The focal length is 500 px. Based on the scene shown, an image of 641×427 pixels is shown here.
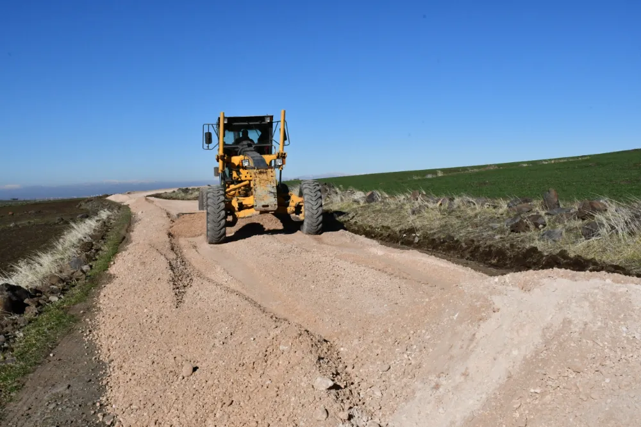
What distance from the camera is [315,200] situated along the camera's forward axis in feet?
44.2

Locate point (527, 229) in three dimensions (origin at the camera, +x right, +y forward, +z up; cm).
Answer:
(462, 1112, -35)

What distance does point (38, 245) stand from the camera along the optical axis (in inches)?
725

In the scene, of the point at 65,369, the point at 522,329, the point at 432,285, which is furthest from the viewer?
the point at 432,285

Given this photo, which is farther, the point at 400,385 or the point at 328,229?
the point at 328,229

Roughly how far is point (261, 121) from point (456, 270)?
826 cm

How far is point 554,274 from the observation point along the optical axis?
18.7 ft

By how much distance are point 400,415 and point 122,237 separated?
42.2 feet

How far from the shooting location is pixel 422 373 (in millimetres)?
5008

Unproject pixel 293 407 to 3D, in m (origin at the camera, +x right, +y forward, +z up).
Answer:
(-0.26, 4.69, -1.82)

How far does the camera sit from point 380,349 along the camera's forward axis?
18.4ft

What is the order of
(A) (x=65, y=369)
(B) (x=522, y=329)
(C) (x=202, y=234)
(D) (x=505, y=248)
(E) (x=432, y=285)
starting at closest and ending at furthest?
(B) (x=522, y=329) < (A) (x=65, y=369) < (E) (x=432, y=285) < (D) (x=505, y=248) < (C) (x=202, y=234)

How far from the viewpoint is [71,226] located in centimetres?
2295

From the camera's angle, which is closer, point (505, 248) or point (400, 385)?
point (400, 385)

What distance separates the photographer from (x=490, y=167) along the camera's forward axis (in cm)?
5203

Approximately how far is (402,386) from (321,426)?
0.99m

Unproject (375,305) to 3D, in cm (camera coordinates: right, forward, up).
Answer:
(79, 721, -133)

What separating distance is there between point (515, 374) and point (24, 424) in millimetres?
4747

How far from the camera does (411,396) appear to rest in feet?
15.5

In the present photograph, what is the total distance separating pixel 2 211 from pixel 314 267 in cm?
3267

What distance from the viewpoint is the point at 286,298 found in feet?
25.9

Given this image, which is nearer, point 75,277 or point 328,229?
point 75,277

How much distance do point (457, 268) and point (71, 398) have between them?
6563 mm
